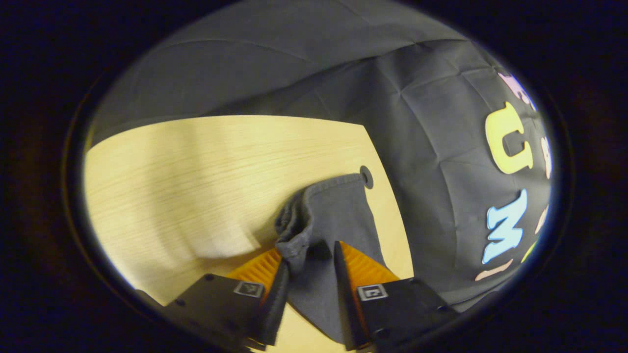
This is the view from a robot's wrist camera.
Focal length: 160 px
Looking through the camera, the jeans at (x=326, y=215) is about 0.171 meters away.
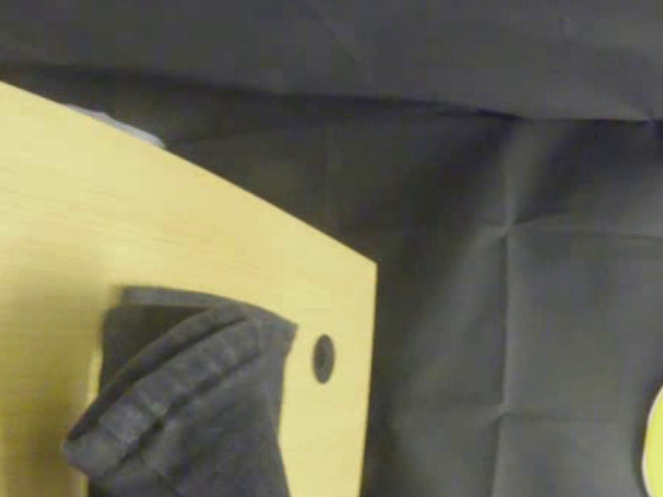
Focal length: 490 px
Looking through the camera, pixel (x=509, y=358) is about 0.637 meters away.
